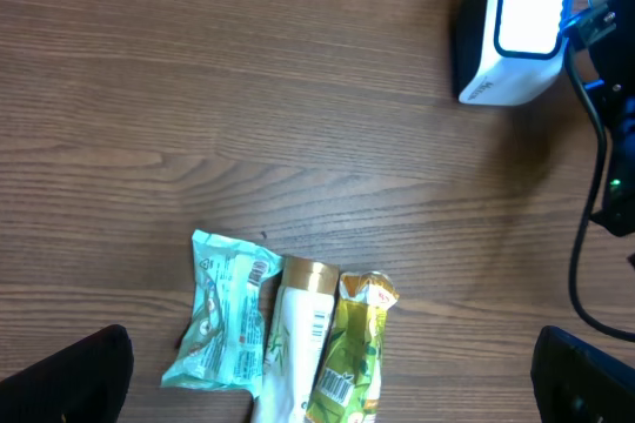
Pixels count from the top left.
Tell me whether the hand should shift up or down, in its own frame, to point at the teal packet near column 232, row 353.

Move down.

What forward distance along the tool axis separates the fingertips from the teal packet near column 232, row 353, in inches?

Roughly 6.1 in ahead of the tips.

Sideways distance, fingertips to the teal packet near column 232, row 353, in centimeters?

From here, 7.6 cm to the left.

